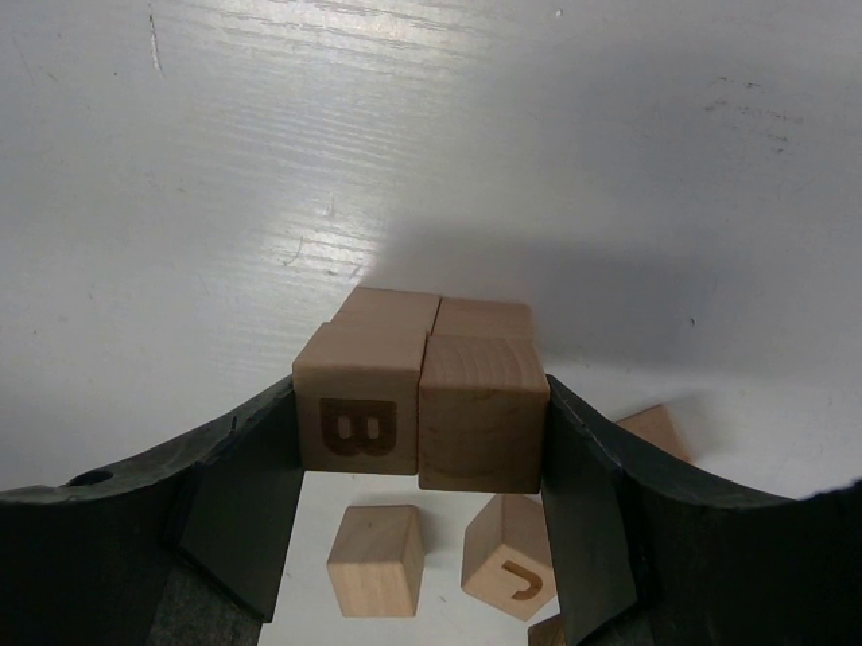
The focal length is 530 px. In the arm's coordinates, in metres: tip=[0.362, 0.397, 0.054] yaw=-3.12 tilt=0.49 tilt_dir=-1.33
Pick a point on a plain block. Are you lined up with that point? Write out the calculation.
Plain block: at (481, 409)
Going straight down, the gripper lands at: (423, 385)
Error right in the picture ~ 0.017 m
Error up in the picture ~ 0.007 m (as if seen from straight overhead; perspective puts the point's pixel below the landing spot)
Picture right, in the arm's axes = (cos(yaw), sin(yaw)) = (cos(-3.12), sin(-3.12)) = (-1.000, -0.022)
Picture up, in the arm's axes = (-sin(yaw), cos(yaw)) = (0.022, -1.000)
Move = error right * picture right + error up * picture up = 0.017 * (-1.000, -0.022) + 0.007 * (0.022, -1.000) = (-0.017, -0.007) m
Goal = tip + move = (0.362, 0.397) + (-0.017, -0.007) = (0.345, 0.390) m
Distance to move = sqrt((-0.017)**2 + (-0.007)**2) = 0.018 m
Lined up (within 0.02 m)? 0.018 < 0.02, so yes
